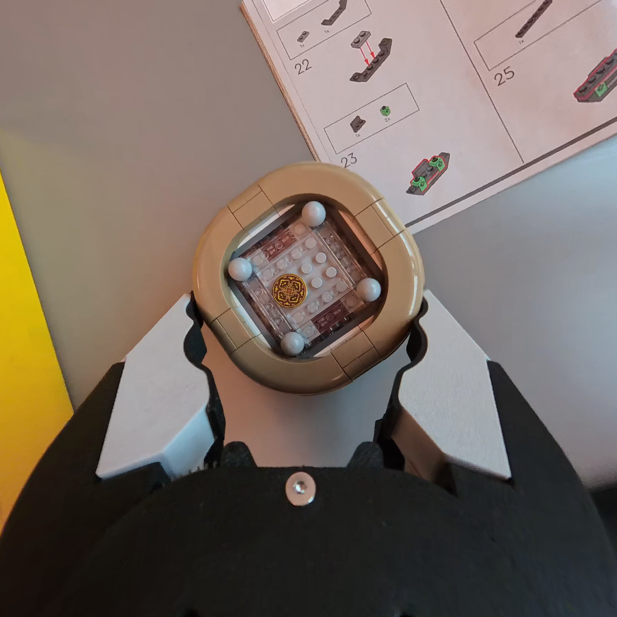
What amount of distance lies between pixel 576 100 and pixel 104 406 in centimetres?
25.5

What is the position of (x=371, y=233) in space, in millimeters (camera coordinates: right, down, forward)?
(26, -31, 107)

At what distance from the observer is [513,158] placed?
0.485 feet

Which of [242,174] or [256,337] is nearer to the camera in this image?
[256,337]

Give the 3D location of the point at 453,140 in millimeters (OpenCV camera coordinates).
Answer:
(85, -98, 151)

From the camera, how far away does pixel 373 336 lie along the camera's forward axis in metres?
0.108

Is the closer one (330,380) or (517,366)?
(330,380)

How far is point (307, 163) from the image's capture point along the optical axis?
0.110 m

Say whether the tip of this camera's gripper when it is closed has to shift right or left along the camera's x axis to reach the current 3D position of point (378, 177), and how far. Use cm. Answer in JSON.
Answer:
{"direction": "right", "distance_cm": 4.2}

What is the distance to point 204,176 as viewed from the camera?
166 mm

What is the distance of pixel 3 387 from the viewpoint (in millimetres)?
142

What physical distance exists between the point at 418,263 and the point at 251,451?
0.493 feet

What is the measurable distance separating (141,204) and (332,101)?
0.138 meters

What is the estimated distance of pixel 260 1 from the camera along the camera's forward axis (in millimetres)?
160

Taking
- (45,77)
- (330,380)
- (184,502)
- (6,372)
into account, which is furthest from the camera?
(45,77)

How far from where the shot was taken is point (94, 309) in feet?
0.574

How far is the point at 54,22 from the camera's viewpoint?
0.567 feet

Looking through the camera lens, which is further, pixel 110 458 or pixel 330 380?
pixel 330 380

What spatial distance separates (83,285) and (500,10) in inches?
11.87

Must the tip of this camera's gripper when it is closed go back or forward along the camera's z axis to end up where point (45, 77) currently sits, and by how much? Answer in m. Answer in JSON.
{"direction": "forward", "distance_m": 0.021}

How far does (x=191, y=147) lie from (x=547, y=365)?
9.97 inches

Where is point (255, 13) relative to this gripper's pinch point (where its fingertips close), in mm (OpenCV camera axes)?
(-32, -168, 7)

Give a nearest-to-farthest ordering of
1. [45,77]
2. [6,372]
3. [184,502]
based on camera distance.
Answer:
[184,502]
[6,372]
[45,77]

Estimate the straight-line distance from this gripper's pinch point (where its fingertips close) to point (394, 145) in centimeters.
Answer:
9.8

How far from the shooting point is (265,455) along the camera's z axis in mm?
166

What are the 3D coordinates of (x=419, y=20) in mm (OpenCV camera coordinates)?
(64, -168, 151)

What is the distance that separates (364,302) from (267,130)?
129mm
